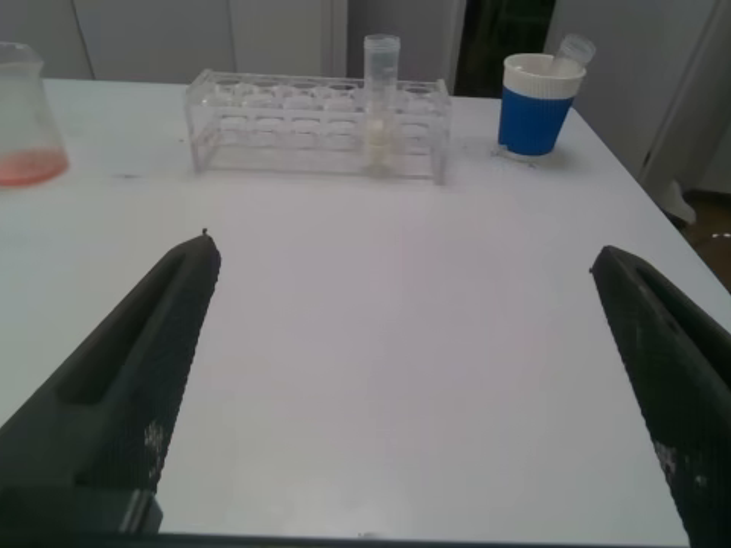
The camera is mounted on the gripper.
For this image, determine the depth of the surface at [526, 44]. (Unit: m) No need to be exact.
2.54 m.

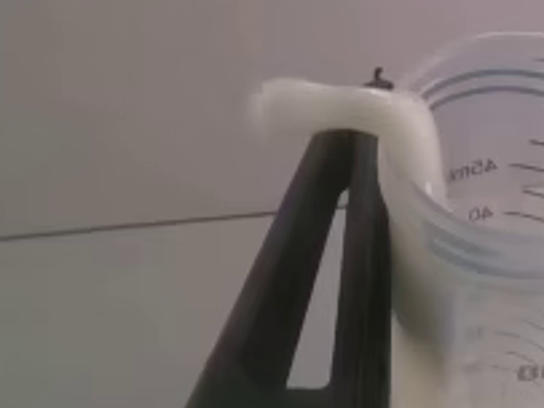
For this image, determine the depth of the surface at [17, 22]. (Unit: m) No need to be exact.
1.21 m.

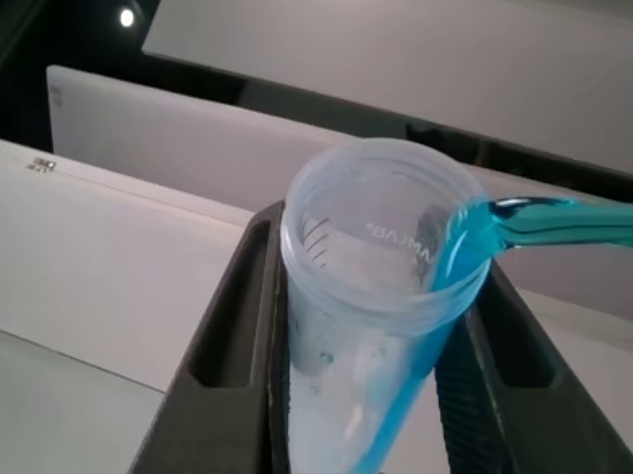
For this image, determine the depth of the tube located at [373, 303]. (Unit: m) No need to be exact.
0.09 m.

